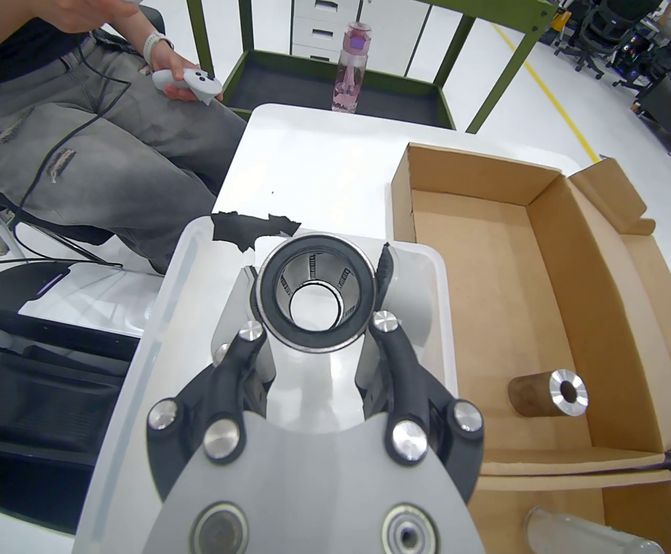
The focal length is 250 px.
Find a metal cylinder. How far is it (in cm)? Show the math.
Location: (551, 393)
Edge pixels: (508, 393), (586, 392)
Span in the image = √((586 − 508)² + (393 − 392)²) = 78 px
Real span ≈ 6.3 cm
Distance from the camera = focal length × real span / span in the image = 250 × 6.3 / 78 = 20.2 cm
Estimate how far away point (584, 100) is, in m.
2.094
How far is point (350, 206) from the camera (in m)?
0.338
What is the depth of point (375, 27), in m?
1.372
